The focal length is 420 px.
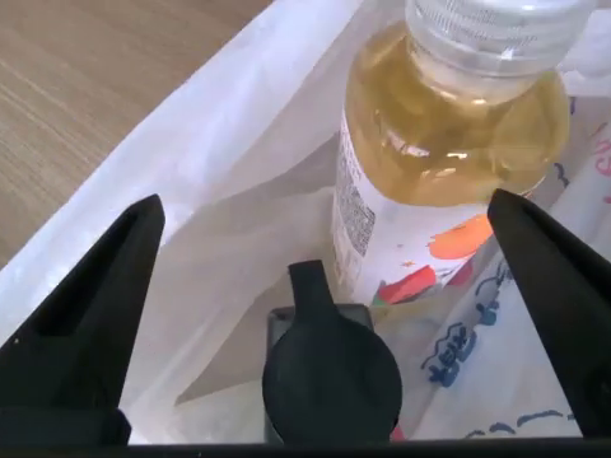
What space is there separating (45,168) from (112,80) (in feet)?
0.284

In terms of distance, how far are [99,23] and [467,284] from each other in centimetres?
35.0

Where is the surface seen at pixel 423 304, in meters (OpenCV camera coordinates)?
(0.054, 0.035, 0.192)

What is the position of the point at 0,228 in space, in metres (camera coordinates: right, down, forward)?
(-0.189, 0.000, 0.247)

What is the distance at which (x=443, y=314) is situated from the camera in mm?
187

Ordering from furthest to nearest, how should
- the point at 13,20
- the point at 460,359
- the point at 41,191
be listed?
the point at 13,20, the point at 41,191, the point at 460,359

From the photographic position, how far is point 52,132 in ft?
0.929

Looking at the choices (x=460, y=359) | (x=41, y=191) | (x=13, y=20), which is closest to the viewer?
(x=460, y=359)

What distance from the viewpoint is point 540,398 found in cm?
15.6

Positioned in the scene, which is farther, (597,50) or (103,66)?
(103,66)

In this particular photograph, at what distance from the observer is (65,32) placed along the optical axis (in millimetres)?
334

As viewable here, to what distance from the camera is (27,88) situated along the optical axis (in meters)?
0.304

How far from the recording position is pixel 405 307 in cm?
19.4

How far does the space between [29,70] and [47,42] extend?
33mm

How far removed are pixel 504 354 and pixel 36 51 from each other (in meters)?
0.389

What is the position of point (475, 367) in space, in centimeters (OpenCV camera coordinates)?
(6.9, 5.6, 17.0)

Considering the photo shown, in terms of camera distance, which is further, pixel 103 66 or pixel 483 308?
pixel 103 66

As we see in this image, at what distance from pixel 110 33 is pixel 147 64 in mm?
54

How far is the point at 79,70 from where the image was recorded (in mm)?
312

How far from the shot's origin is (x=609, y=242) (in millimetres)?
173

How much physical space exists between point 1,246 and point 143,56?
0.175m

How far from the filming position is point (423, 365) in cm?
18.2
